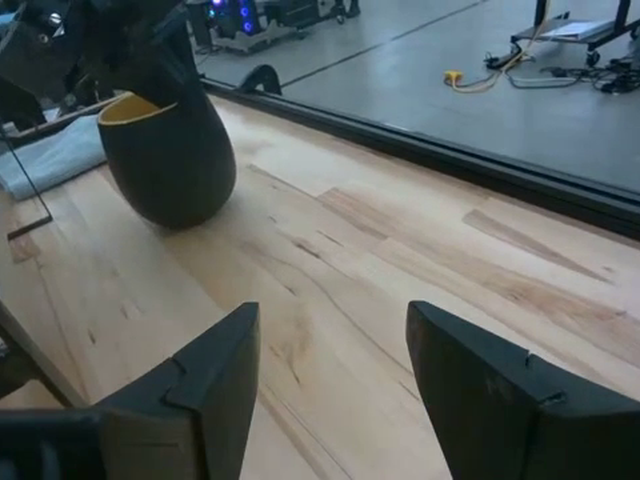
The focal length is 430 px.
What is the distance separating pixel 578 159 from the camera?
6.603 ft

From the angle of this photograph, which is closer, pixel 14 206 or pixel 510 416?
pixel 510 416

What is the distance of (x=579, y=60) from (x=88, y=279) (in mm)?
3358

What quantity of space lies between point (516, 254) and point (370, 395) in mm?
145

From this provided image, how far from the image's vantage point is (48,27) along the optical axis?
0.24 m

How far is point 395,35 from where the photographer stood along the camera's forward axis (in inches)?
161.94

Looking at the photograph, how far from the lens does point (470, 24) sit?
13.172 feet

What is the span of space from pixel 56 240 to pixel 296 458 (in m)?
0.34

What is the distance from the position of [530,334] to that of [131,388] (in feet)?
0.77

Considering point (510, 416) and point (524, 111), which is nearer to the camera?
point (510, 416)

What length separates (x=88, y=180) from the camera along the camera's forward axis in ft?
1.69

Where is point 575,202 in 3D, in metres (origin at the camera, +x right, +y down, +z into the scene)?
(0.178, -0.027, 0.313)

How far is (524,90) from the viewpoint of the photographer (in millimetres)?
2711

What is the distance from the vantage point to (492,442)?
7.0cm

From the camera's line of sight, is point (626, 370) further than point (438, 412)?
Yes

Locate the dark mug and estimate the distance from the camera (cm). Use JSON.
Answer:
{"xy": [174, 159], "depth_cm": 33.7}

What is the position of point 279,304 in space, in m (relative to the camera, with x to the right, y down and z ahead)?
(-0.028, 0.044, 0.293)

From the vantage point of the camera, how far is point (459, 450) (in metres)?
0.08
